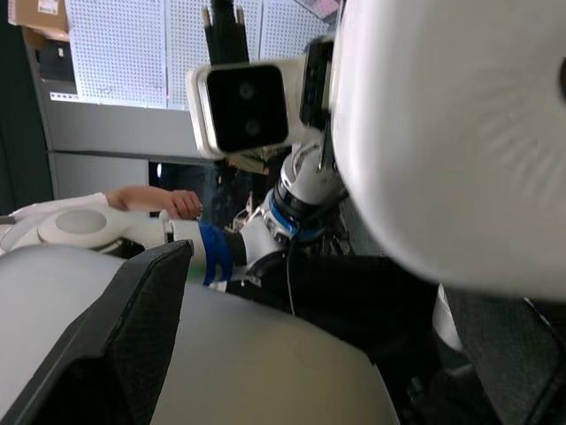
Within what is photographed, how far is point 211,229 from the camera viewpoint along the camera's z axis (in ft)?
1.246

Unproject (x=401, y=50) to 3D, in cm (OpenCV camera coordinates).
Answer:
(2.2, -3.0, 6.3)

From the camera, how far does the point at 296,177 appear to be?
32.2 centimetres

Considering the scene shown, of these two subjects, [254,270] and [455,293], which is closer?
[455,293]

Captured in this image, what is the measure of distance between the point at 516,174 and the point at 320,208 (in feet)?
0.898

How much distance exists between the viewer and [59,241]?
0.284 meters

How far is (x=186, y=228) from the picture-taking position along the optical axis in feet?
1.182

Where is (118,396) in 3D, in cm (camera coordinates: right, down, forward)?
(-3.0, 3.3, 6.3)

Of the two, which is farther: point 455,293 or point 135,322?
point 455,293

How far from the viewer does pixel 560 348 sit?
2.41 inches

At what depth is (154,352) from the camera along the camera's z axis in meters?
0.075

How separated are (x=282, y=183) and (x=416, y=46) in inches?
10.94

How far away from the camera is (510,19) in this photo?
0.060 meters

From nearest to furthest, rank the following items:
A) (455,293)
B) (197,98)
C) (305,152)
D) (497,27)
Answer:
(497,27) → (455,293) → (197,98) → (305,152)

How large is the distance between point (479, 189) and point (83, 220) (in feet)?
1.076

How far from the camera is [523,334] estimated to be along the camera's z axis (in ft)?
0.223

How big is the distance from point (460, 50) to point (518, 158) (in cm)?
2.4

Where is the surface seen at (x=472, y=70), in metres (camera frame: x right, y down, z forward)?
(0.035, -0.027, 0.062)

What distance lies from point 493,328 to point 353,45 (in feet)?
0.223

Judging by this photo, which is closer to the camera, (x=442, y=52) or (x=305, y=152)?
(x=442, y=52)

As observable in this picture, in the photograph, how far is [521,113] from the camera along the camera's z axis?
6.5 cm

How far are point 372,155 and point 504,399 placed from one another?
57 millimetres

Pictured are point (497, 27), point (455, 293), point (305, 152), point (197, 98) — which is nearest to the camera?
point (497, 27)
